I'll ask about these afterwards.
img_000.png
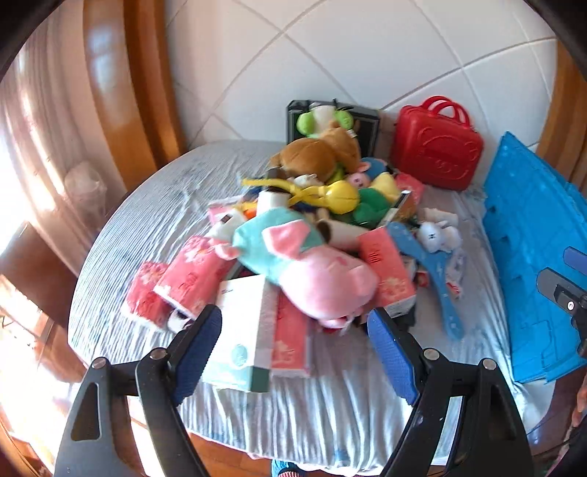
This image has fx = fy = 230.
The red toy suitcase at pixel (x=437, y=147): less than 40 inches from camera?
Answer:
Yes
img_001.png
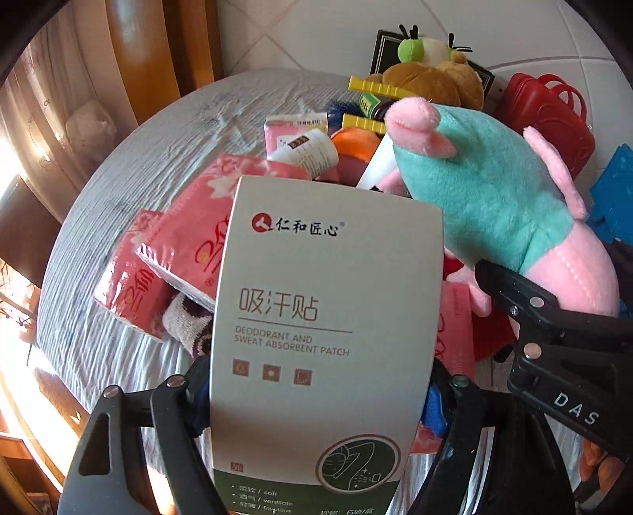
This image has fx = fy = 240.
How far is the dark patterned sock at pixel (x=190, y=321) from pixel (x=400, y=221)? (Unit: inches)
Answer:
6.7
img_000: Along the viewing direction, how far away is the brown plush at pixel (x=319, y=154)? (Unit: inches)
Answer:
16.6
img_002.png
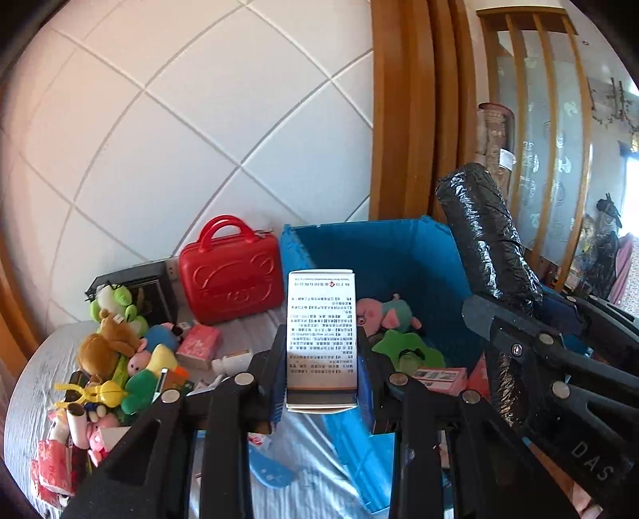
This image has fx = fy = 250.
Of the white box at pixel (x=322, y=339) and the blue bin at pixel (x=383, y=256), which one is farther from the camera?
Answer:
blue bin
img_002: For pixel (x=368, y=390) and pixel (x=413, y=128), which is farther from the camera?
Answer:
pixel (x=413, y=128)
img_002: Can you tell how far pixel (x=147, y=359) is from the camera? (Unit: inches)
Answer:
17.4
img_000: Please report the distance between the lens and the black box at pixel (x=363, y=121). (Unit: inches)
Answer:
21.4
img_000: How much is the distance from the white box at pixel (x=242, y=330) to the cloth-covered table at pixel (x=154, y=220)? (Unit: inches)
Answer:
17.2
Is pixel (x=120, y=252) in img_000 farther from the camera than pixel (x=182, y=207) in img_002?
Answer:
No
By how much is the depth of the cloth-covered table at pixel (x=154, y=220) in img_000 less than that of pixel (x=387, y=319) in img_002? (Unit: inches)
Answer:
4.6
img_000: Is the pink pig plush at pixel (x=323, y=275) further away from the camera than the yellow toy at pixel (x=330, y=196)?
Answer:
No
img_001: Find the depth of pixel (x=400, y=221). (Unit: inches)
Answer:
3.0
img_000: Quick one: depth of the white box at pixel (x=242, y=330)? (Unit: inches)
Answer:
9.0
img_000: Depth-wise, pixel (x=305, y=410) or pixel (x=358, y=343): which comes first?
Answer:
pixel (x=305, y=410)
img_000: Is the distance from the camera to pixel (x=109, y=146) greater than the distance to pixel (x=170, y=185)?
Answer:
Yes
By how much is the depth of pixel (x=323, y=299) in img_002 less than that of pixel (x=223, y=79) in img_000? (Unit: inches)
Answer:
19.9
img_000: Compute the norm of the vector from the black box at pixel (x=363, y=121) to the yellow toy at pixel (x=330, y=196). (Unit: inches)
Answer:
14.4
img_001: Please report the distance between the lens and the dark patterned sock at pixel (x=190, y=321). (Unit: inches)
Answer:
6.8
